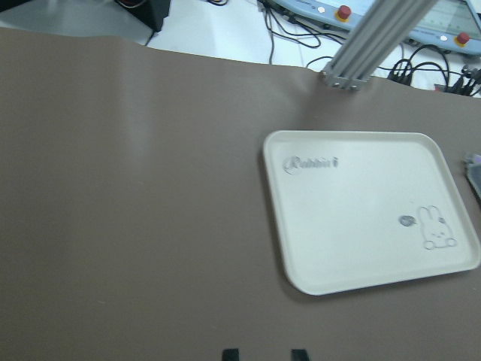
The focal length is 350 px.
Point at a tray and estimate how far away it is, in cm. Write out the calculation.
Position in the image: (370, 210)
Edge pixels: (360, 132), (385, 283)
Apparent span = √((385 − 360)² + (283 − 132)²) = 153 px
Real span ≈ 22.1 cm
Distance = focal length × real span / apparent span = 350 × 22.1 / 153 = 50.6 cm
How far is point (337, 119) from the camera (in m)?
0.535
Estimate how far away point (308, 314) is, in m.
0.391
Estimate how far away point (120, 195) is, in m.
0.385
